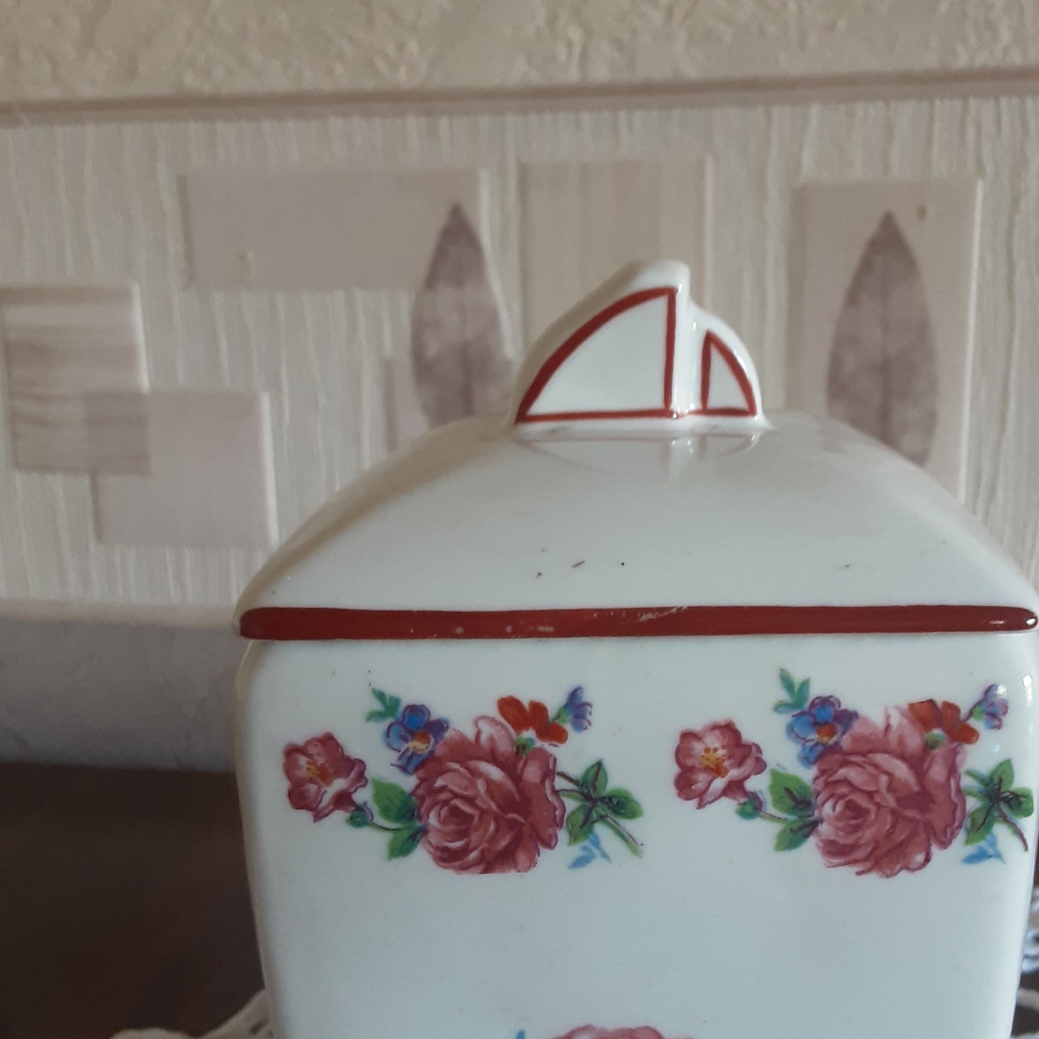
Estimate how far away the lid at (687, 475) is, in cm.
22.8
